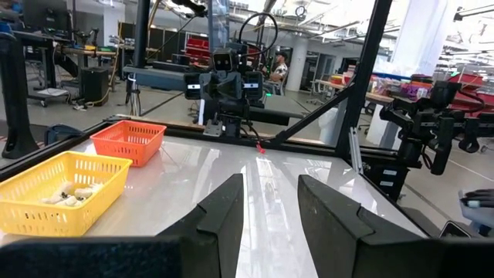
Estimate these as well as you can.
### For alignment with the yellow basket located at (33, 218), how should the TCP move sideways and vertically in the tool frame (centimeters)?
You point straight at the yellow basket after moving 26.1 cm to the left and 12.7 cm down.

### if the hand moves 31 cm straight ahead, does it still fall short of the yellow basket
No

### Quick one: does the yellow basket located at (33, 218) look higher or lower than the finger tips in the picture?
The yellow basket located at (33, 218) is lower in the picture.

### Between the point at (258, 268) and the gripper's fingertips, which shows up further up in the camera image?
In the camera image, the gripper's fingertips appear further up.

